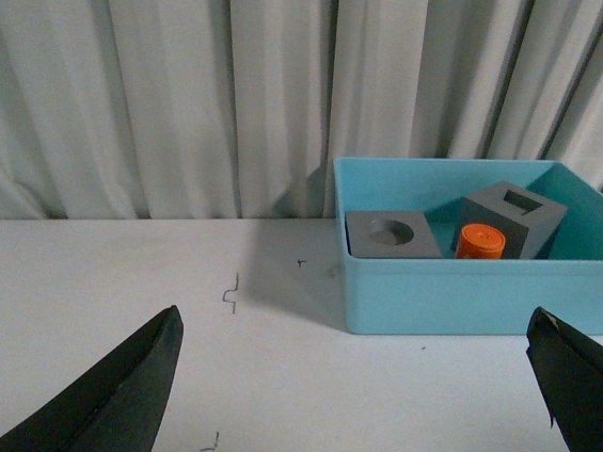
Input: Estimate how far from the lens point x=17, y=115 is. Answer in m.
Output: 0.54
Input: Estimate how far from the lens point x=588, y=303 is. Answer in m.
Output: 0.41
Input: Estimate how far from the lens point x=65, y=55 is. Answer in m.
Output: 0.48
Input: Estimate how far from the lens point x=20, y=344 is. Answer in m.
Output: 0.43
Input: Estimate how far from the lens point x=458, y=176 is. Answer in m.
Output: 0.58
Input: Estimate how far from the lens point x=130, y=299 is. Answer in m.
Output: 0.49
